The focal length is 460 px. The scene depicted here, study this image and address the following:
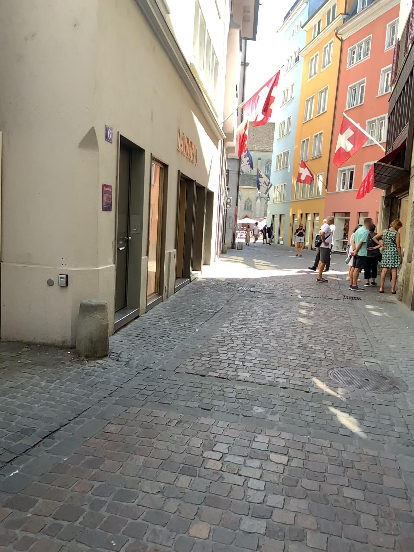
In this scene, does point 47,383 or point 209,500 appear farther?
point 47,383

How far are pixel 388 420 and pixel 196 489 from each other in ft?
5.86

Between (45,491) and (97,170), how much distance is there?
3.23 meters

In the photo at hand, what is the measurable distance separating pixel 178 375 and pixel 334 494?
2006 mm

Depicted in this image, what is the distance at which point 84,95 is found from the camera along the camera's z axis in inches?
177

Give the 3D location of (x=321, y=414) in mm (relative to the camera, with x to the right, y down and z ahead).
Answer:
(863, 1062, 3502)

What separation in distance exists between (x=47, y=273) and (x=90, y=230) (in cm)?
63

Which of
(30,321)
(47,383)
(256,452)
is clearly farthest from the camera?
(30,321)

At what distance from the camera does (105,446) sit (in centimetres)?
279

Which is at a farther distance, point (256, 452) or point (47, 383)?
point (47, 383)

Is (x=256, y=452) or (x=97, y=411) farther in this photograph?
(x=97, y=411)

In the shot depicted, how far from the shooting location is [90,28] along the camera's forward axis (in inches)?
178

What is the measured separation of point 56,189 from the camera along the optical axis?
4.66 meters

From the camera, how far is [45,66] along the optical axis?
4.54 metres

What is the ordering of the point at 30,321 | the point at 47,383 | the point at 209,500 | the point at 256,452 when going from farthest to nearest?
the point at 30,321
the point at 47,383
the point at 256,452
the point at 209,500

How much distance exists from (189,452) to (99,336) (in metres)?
2.04

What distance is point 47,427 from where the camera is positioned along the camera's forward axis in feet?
9.86

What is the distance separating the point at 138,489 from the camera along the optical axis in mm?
2361

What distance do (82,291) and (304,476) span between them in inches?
118

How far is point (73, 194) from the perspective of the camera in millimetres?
4656

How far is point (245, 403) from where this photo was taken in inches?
143

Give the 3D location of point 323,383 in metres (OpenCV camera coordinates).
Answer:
(1.05, 1.00, 4.20)

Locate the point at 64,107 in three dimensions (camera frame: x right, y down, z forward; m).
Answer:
(-1.42, -1.65, 4.55)
